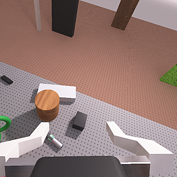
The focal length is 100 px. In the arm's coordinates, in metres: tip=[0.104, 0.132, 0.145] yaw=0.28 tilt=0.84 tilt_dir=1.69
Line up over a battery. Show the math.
Battery: at (54, 140)
Going straight down, the gripper lands at: (64, 150)
Offset right in the picture ~ -0.028 m
Offset up in the picture ~ 0.018 m
Picture right, in the arm's axes = (cos(yaw), sin(yaw)) = (cos(0.28), sin(0.28)) = (0.961, 0.276)
Picture up, in the arm's axes = (-sin(yaw), cos(yaw)) = (-0.276, 0.961)
Move = offset right * picture right + offset up * picture up = -0.028 * (0.961, 0.276) + 0.018 * (-0.276, 0.961) = (-0.032, 0.010) m
Goal = tip + move = (0.104, 0.132) + (-0.032, 0.010) = (0.072, 0.142) m
Distance to move = sqrt((-0.032)**2 + 0.010**2) = 0.034 m
Lined up before the move (within 0.02 m)? 0.034 >= 0.02, so no
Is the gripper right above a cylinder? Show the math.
Cylinder: at (47, 105)
Going straight down, the gripper lands at: (64, 150)
Offset right in the picture ~ -0.055 m
Offset up in the picture ~ 0.085 m
Picture right, in the arm's axes = (cos(yaw), sin(yaw)) = (cos(0.28), sin(0.28)) = (0.961, 0.276)
Picture up, in the arm's axes = (-sin(yaw), cos(yaw)) = (-0.276, 0.961)
Move = offset right * picture right + offset up * picture up = -0.055 * (0.961, 0.276) + 0.085 * (-0.276, 0.961) = (-0.076, 0.067) m
Goal = tip + move = (0.104, 0.132) + (-0.076, 0.067) = (0.028, 0.199) m
Distance to move = sqrt((-0.076)**2 + 0.067**2) = 0.101 m
Lined up (within 0.02 m)? 0.101 >= 0.02, so no
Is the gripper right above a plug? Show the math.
Plug: at (6, 79)
Going straight down, the gripper lands at: (64, 150)
Offset right in the picture ~ -0.220 m
Offset up in the picture ~ 0.205 m
Picture right, in the arm's axes = (cos(yaw), sin(yaw)) = (cos(0.28), sin(0.28)) = (0.961, 0.276)
Picture up, in the arm's axes = (-sin(yaw), cos(yaw)) = (-0.276, 0.961)
Move = offset right * picture right + offset up * picture up = -0.220 * (0.961, 0.276) + 0.205 * (-0.276, 0.961) = (-0.268, 0.136) m
Goal = tip + move = (0.104, 0.132) + (-0.268, 0.136) = (-0.164, 0.268) m
Distance to move = sqrt((-0.268)**2 + 0.136**2) = 0.301 m
Lined up (within 0.02 m)? 0.301 >= 0.02, so no
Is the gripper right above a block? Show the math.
Block: at (80, 121)
Going straight down, the gripper lands at: (64, 150)
Offset right in the picture ~ 0.036 m
Offset up in the picture ~ 0.067 m
Picture right, in the arm's axes = (cos(yaw), sin(yaw)) = (cos(0.28), sin(0.28)) = (0.961, 0.276)
Picture up, in the arm's axes = (-sin(yaw), cos(yaw)) = (-0.276, 0.961)
Move = offset right * picture right + offset up * picture up = 0.036 * (0.961, 0.276) + 0.067 * (-0.276, 0.961) = (0.016, 0.074) m
Goal = tip + move = (0.104, 0.132) + (0.016, 0.074) = (0.120, 0.206) m
Distance to move = sqrt(0.016**2 + 0.074**2) = 0.076 m
Lined up (within 0.02 m)? 0.076 >= 0.02, so no
